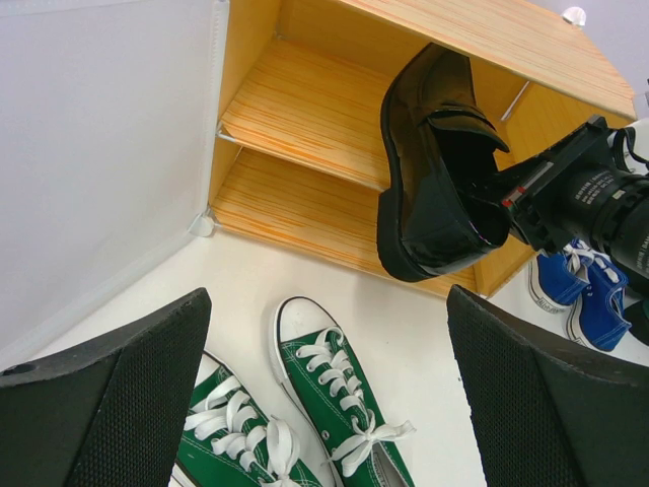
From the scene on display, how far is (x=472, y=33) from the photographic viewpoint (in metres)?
0.365

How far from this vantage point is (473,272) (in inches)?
24.00

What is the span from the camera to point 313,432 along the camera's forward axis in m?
0.402

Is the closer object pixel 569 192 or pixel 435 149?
pixel 569 192

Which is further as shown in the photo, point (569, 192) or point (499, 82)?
point (499, 82)

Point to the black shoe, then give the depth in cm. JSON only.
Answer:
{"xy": [431, 194], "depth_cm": 34.0}

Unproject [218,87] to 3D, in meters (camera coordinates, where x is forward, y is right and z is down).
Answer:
(0.370, -0.105, -0.148)

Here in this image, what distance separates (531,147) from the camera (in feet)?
1.767

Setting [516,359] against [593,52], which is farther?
[593,52]

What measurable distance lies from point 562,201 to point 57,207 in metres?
0.380

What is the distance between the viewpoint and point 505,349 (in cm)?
9.7

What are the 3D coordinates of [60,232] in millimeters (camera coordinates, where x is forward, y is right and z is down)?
(314, -215, -10)

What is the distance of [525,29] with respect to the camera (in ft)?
1.444

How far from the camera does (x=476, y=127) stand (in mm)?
358

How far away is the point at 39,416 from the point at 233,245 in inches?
18.68

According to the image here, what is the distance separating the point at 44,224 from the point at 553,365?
0.341 meters

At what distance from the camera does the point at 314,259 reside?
554mm

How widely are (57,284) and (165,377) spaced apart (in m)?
0.308
